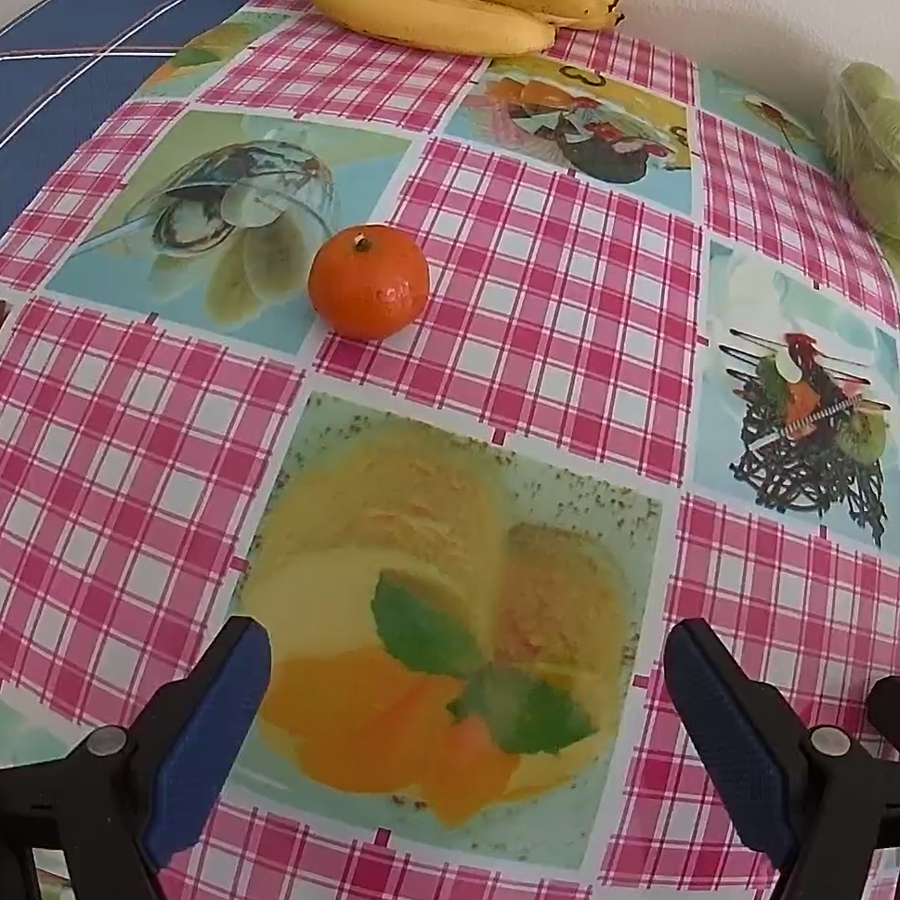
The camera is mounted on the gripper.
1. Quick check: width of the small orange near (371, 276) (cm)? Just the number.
3.6
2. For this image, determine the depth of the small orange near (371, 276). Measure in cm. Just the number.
15.5
